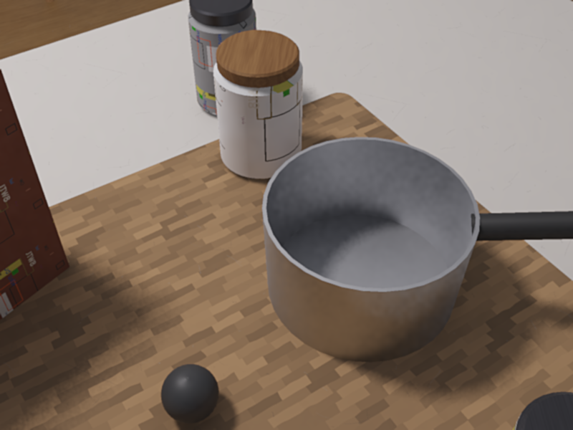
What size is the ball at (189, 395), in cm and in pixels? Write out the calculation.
True span: about 4.1 cm
Edge pixels: (189, 364), (189, 423)
Span in pixels = 423 - 364 = 59 px
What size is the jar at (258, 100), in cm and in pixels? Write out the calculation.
True span: about 14.3 cm
Edge pixels: (258, 30), (258, 178)
Span in pixels = 178 - 30 = 148 px
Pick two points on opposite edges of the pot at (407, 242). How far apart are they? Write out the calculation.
True span: about 18.1 cm
Edge pixels: (359, 361), (441, 159)
Span in pixels = sqrt((441 - 359)^2 + (361 - 159)^2) = 218 px
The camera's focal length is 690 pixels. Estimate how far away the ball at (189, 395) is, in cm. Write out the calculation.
Distance from the camera = focal length * true span / span in pixels = 690 * 4.1 / 59 = 47.9 cm
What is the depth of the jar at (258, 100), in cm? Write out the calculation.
Distance from the camera = focal length * true span / span in pixels = 690 * 14.3 / 148 = 66.7 cm
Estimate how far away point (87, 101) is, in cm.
79.9
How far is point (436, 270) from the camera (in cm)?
61.9
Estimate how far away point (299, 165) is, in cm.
59.7
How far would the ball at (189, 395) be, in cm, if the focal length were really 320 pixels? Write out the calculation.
Distance from the camera = focal length * true span / span in pixels = 320 * 4.1 / 59 = 22.2 cm
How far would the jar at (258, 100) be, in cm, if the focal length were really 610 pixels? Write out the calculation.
Distance from the camera = focal length * true span / span in pixels = 610 * 14.3 / 148 = 58.9 cm
